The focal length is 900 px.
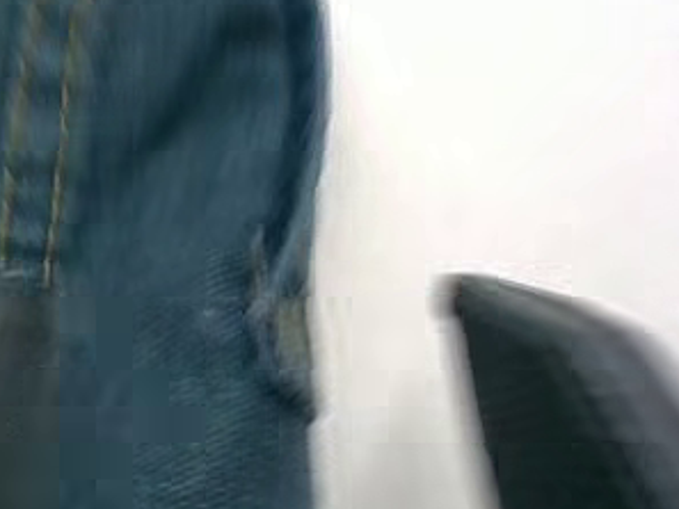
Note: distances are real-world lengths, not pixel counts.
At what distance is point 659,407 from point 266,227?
0.068m

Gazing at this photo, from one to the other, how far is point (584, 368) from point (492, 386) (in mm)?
16

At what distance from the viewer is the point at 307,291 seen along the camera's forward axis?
0.431 ft

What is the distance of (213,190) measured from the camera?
0.422ft

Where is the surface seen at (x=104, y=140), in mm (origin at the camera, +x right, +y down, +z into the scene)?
(-33, -16, 125)

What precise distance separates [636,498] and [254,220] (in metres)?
0.072

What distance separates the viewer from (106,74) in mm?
127

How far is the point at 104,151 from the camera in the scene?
124mm

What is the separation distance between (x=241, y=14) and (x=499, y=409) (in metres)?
0.075

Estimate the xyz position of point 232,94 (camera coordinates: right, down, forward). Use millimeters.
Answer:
(-16, -24, 135)

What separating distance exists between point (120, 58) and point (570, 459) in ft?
0.283

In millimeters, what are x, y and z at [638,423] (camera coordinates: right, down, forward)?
(22, 13, 71)

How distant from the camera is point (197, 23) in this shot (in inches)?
5.30

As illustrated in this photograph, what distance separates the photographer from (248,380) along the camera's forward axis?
4.68 inches

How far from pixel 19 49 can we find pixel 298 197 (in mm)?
45

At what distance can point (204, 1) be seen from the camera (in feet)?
0.443

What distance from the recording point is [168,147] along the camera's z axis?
5.09 inches

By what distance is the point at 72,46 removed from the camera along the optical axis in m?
0.126
